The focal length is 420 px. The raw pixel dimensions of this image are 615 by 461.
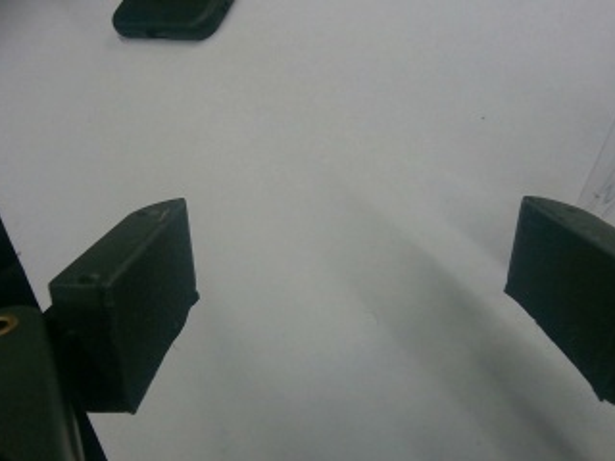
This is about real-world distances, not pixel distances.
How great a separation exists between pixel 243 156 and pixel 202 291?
6.3 centimetres

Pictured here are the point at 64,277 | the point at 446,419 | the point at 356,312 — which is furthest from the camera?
the point at 356,312

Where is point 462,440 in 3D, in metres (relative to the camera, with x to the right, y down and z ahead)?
(0.044, 0.060, 0.117)

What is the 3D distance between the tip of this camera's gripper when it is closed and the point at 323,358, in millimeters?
47

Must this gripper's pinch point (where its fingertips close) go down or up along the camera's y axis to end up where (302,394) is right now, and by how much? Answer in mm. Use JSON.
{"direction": "down", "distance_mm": 48}

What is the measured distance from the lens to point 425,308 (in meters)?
0.136

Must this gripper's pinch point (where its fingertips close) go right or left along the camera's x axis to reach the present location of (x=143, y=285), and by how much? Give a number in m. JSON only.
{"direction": "left", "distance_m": 0.043}

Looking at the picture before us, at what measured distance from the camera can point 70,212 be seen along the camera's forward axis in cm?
21.3

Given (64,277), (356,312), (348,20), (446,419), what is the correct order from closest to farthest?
(64,277), (446,419), (356,312), (348,20)

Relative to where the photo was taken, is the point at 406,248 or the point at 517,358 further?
the point at 406,248

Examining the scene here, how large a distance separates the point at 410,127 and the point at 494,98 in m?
0.034

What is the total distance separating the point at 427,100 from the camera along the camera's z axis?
171 mm

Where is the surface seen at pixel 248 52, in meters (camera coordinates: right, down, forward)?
(-0.031, -0.094, 0.221)

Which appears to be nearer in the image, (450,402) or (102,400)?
(102,400)

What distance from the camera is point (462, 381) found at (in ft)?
0.406

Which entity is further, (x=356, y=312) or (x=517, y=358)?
(x=356, y=312)

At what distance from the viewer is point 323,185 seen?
0.558 feet

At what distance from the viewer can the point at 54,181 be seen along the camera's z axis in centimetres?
22.7

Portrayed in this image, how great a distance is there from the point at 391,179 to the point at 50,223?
17.1 centimetres

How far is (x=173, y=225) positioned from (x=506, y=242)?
10.6 centimetres

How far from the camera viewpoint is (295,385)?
14.0 centimetres

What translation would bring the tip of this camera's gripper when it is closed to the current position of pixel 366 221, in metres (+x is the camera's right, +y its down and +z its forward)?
(0.009, -0.010, 0.045)

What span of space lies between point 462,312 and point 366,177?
63 millimetres

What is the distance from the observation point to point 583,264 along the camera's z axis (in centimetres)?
7.4

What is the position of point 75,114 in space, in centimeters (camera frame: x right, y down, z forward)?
(-13.5, -6.8, 24.7)

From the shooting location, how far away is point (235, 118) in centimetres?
20.3

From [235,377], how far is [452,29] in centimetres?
17.2
